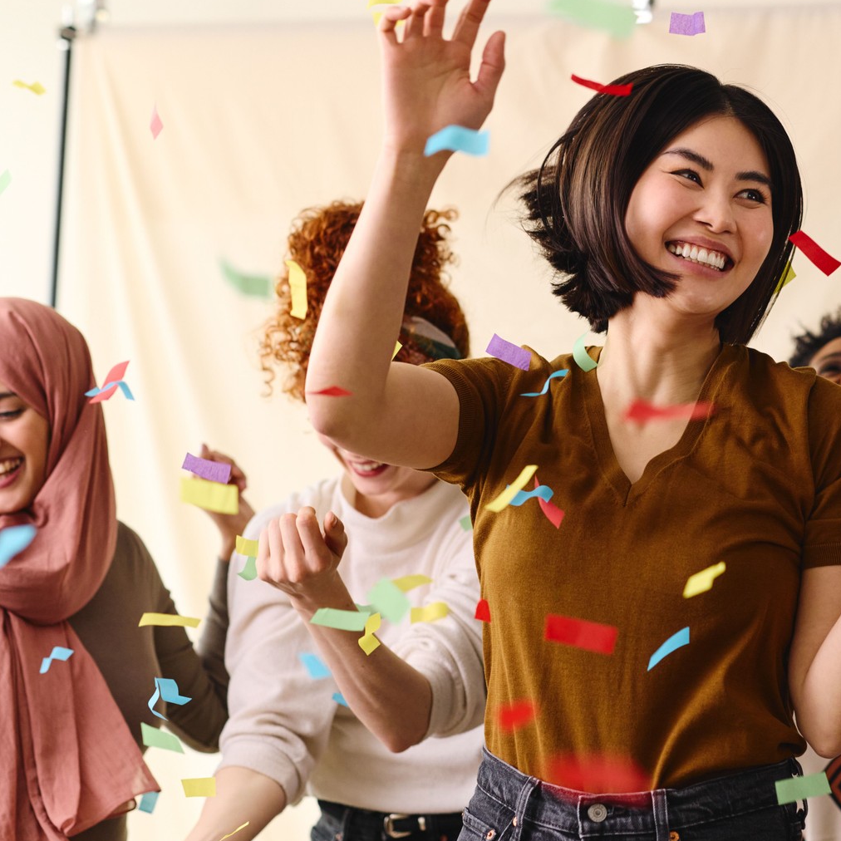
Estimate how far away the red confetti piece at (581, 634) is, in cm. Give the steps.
Edges: (544, 625), (616, 642)
Actual size: about 5.6 cm
Size in pixels = sqrt((616 - 544)^2 + (642 - 625)^2) = 74 px
Focal length: about 1360 px
Depth = focal length * actual size / size in pixels = 1360 * 5.6 / 74 = 102.9 cm
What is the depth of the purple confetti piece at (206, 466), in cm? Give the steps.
Edges: (182, 462), (230, 476)
Actual size: about 7.6 cm
Size in pixels = sqrt((230 - 182)^2 + (476 - 462)^2) = 50 px
Depth = focal length * actual size / size in pixels = 1360 * 7.6 / 50 = 206.7 cm
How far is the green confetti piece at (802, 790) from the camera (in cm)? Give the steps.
Edges: (776, 792), (828, 782)
Actual size: about 4.2 cm
Size in pixels = sqrt((828 - 776)^2 + (792 - 782)^2) = 53 px
Depth = focal length * actual size / size in pixels = 1360 * 4.2 / 53 = 107.8 cm
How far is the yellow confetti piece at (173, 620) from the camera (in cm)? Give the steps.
Edges: (140, 619), (200, 620)
Actual size: about 8.7 cm
Size in pixels = sqrt((200 - 140)^2 + (620 - 619)^2) = 60 px
Depth = focal length * actual size / size in pixels = 1360 * 8.7 / 60 = 197.2 cm
